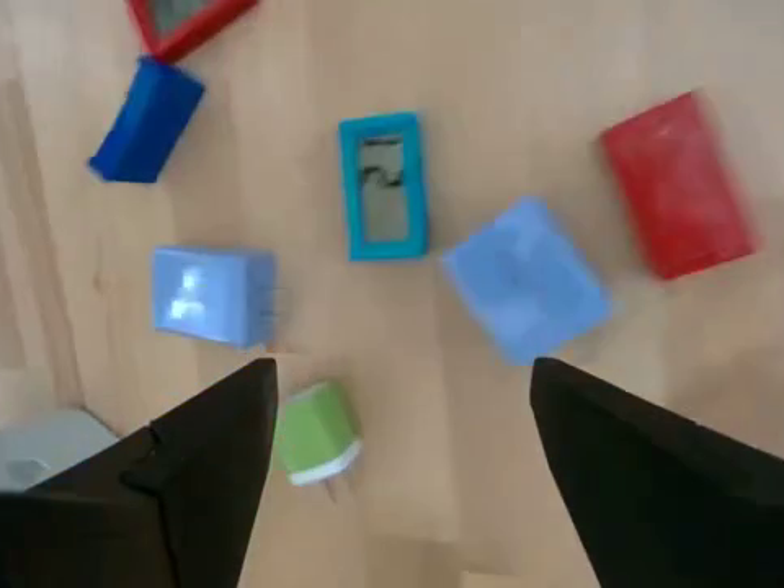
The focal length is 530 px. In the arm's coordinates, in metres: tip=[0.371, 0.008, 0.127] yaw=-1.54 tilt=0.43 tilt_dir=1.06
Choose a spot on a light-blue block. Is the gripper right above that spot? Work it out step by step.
Light-blue block: pixel (523, 280)
Where the gripper would land: (490, 299)
Offset right in the picture ≈ 0.012 m
Offset up in the picture ≈ 0.008 m
Picture right, in the arm's axes = (cos(yaw), sin(yaw)) = (cos(-1.54), sin(-1.54)) = (0.031, -1.000)
Picture up, in the arm's axes = (-sin(yaw), cos(yaw)) = (1.000, 0.031)
Move = offset right * picture right + offset up * picture up = 0.012 * (0.031, -1.000) + 0.008 * (1.000, 0.031) = (0.008, -0.012) m
Target = tip + move = (0.371, 0.008) + (0.008, -0.012) = (0.379, -0.004) m
Length of the move = sqrt(0.008^2 + (-0.012)^2) = 0.014 m
Lined up (within 0.02 m)? 0.014 < 0.02, so yes
